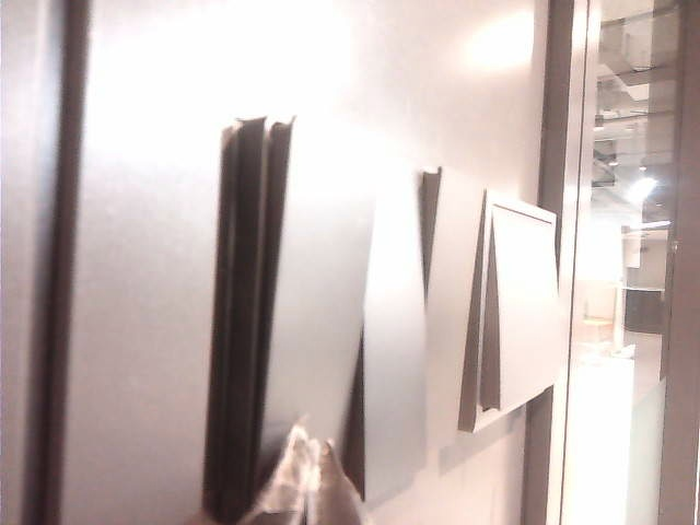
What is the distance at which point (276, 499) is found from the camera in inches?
3.10

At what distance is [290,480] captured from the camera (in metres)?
0.083
